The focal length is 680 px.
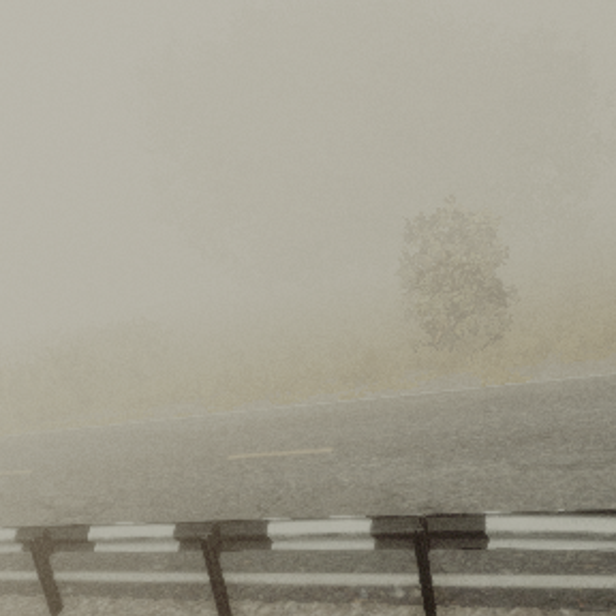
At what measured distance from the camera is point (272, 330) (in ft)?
92.8

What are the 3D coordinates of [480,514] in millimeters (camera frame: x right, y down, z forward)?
(1378, 1651, 5276)

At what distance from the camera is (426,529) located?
533cm

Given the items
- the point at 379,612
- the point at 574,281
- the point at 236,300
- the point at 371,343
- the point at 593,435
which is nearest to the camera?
the point at 379,612

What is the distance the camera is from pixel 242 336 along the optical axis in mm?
27328

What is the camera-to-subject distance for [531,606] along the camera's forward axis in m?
5.24

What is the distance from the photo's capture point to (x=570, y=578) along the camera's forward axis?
5390 mm

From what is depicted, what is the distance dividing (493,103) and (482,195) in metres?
5.36

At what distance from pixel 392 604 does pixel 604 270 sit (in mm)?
22800

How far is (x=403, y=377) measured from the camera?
51.4 ft

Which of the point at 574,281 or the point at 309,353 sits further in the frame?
the point at 574,281

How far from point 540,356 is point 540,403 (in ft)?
16.7

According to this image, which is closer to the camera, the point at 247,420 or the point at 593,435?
the point at 593,435

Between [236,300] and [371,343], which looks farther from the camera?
[236,300]

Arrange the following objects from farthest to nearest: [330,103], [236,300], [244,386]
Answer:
[236,300]
[330,103]
[244,386]

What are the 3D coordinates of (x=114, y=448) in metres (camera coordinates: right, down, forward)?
(-3.69, 2.69, 12.72)
